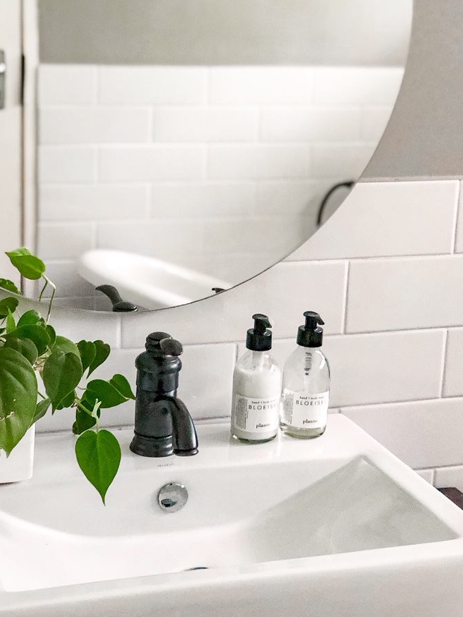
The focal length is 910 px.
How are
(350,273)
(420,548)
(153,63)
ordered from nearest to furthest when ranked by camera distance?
(420,548) → (153,63) → (350,273)

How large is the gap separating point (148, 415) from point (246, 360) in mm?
148

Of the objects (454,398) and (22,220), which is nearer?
(22,220)

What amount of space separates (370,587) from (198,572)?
175mm

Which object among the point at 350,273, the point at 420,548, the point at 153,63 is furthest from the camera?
the point at 350,273

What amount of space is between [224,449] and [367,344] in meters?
0.28

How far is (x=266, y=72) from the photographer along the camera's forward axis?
3.78ft

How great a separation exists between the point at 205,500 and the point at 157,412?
0.13 m

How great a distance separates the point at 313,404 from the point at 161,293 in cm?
25

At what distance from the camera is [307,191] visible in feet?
3.97

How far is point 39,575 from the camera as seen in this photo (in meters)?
1.02

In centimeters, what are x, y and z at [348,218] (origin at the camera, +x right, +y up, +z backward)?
(16, 12, -126)

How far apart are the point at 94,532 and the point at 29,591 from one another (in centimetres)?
30

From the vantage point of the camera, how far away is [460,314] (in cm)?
135

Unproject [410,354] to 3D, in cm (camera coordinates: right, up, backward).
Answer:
(26, -7, -134)

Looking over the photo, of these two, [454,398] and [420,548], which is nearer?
[420,548]

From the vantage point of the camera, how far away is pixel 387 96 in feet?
4.00

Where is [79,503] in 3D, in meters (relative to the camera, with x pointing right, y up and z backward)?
(-0.18, -0.23, -1.08)

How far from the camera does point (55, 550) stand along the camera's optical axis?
1.05 m

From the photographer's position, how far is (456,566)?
36.0 inches

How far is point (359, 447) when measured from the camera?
119 cm

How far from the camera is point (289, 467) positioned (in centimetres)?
115
